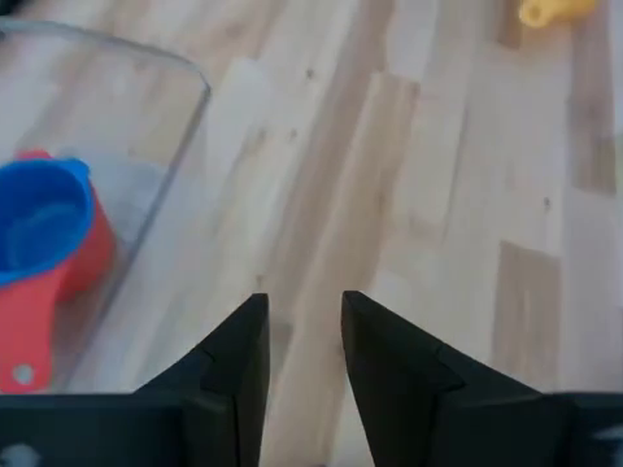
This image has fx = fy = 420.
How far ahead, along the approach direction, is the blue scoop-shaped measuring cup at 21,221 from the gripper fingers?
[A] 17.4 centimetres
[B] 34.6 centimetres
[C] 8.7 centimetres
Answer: [A]
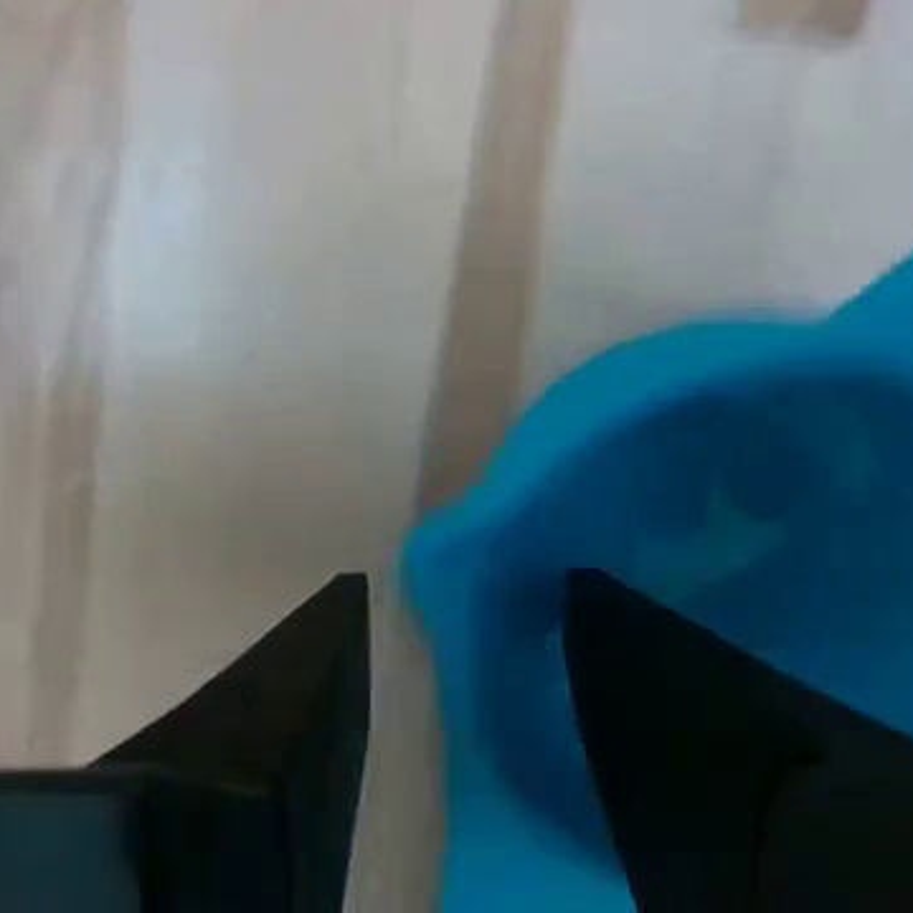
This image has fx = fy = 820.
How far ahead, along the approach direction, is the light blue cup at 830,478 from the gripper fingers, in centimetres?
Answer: 0.8 centimetres
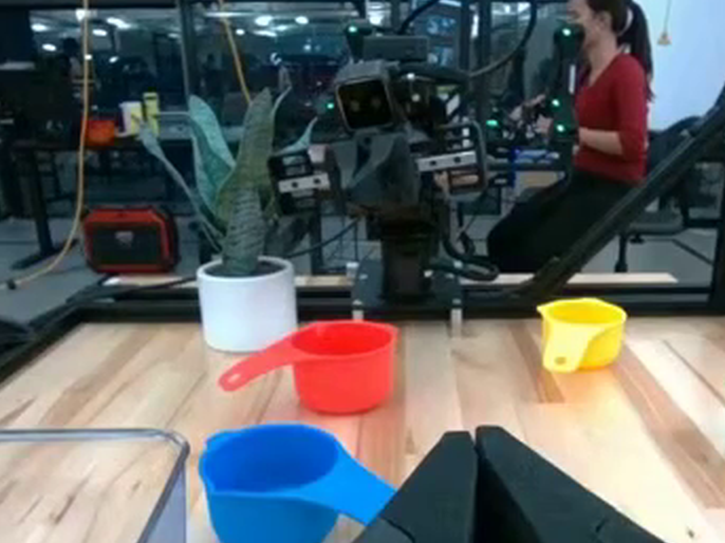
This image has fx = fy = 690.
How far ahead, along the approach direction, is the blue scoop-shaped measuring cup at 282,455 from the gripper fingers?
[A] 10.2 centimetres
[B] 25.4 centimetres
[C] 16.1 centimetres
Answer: [B]
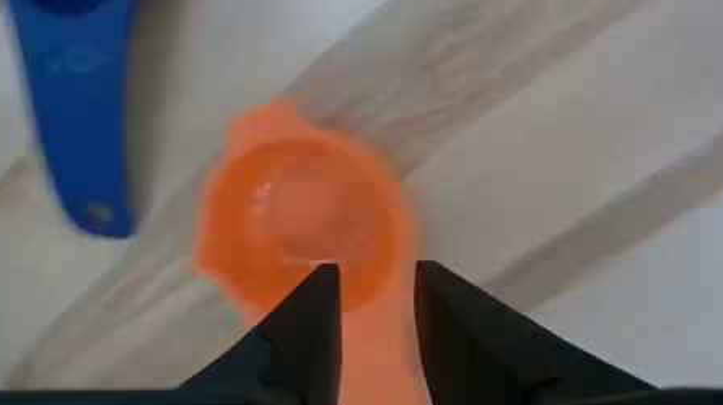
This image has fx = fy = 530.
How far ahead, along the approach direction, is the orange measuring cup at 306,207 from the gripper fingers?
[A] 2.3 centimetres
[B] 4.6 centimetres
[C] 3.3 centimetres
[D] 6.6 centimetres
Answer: [D]
